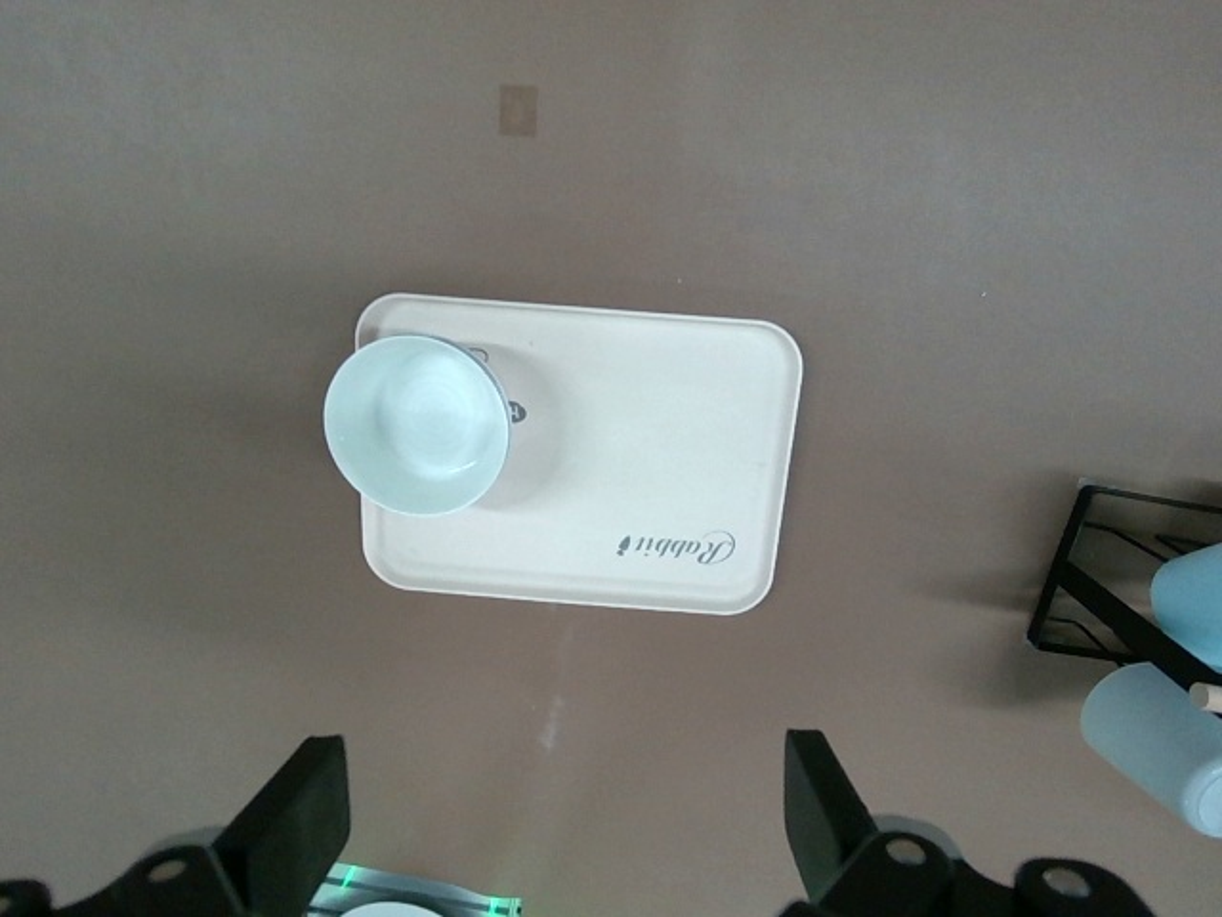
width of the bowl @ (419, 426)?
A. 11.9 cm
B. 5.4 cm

A

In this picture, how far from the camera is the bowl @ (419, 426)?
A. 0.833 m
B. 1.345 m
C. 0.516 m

C

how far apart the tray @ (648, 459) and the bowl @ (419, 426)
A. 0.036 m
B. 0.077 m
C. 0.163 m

C

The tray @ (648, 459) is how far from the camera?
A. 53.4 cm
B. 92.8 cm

A

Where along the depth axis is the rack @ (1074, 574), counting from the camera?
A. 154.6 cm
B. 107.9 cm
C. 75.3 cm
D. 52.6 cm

D

